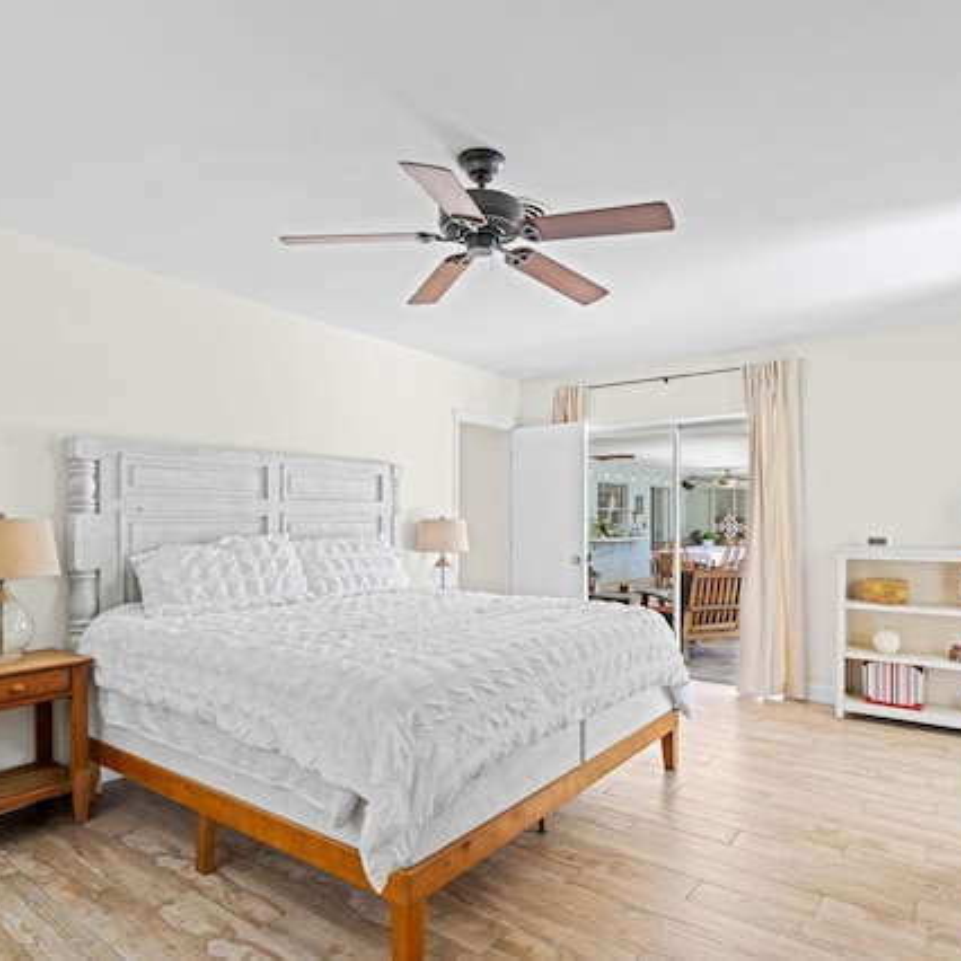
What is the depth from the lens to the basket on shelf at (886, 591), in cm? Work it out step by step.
Opposite edges: (857, 589), (909, 592)
True size across the line of sight ≈ 32.8 cm
Size in the image = √((909 − 857)² + (592 − 589)²) = 52 px
Focal length ≈ 720 px
Depth = focal length × true size / size in the image = 720 × 32.8 / 52 = 454.2 cm
